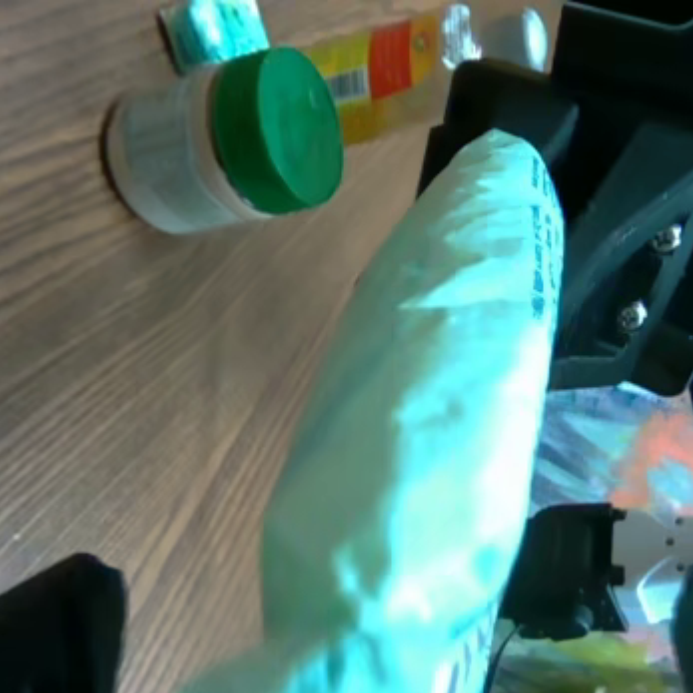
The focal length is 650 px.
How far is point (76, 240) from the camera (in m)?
0.26
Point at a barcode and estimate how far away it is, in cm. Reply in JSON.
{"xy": [348, 82], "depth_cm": 35.2}
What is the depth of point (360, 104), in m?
0.35
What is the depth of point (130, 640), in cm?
27.6
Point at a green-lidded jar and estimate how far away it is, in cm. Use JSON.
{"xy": [224, 142], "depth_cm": 25.6}
